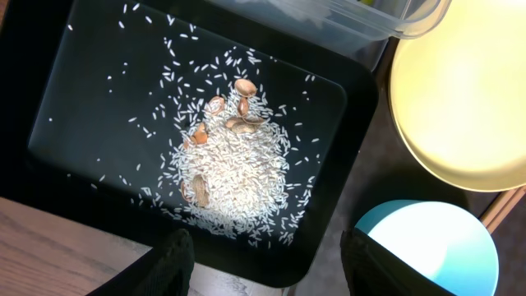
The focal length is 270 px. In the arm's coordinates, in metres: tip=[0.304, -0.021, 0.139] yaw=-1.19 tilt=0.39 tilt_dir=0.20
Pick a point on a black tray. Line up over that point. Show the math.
Black tray: at (66, 197)
Where the gripper would land: (251, 175)
Error right in the image ≈ -0.155 m
Error up in the image ≈ -0.018 m
Image right, in the arm's axes = (cos(yaw), sin(yaw)) = (cos(-1.19), sin(-1.19)) = (0.372, -0.928)
Image up, in the arm's axes = (-sin(yaw), cos(yaw)) = (0.928, 0.372)
Move = error right × image right + error up × image up = -0.155 × (0.372, -0.928) + (-0.018) × (0.928, 0.372) = (-0.074, 0.137) m
Target = tip + move = (0.304, -0.021) + (-0.074, 0.137) = (0.230, 0.116) m
Distance to move = √((-0.074)² + 0.137²) = 0.156 m
Lined up before moving (within 0.02 m)? 0.156 ≥ 0.02, so no
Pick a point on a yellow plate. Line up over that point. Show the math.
Yellow plate: at (459, 69)
Where the gripper would land: (251, 175)
Error right in the image ≈ 0.187 m
Error up in the image ≈ 0.099 m
Image right, in the arm's axes = (cos(yaw), sin(yaw)) = (cos(-1.19), sin(-1.19)) = (0.372, -0.928)
Image up, in the arm's axes = (-sin(yaw), cos(yaw)) = (0.928, 0.372)
Move = error right × image right + error up × image up = 0.187 × (0.372, -0.928) + 0.099 × (0.928, 0.372) = (0.161, -0.137) m
Target = tip + move = (0.304, -0.021) + (0.161, -0.137) = (0.465, -0.158) m
Distance to move = √(0.161² + (-0.137)²) = 0.211 m
Lined up before moving (within 0.02 m)? 0.211 ≥ 0.02, so no
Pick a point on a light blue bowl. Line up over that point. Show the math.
Light blue bowl: at (428, 231)
Where the gripper would land: (251, 175)
Error right in the image ≈ 0.166 m
Error up in the image ≈ -0.053 m
Image right, in the arm's axes = (cos(yaw), sin(yaw)) = (cos(-1.19), sin(-1.19)) = (0.372, -0.928)
Image up, in the arm's axes = (-sin(yaw), cos(yaw)) = (0.928, 0.372)
Move = error right × image right + error up × image up = 0.166 × (0.372, -0.928) + (-0.053) × (0.928, 0.372) = (0.013, -0.174) m
Target = tip + move = (0.304, -0.021) + (0.013, -0.174) = (0.317, -0.195) m
Distance to move = √(0.013² + (-0.174)²) = 0.174 m
Lined up before moving (within 0.02 m)? 0.174 ≥ 0.02, so no
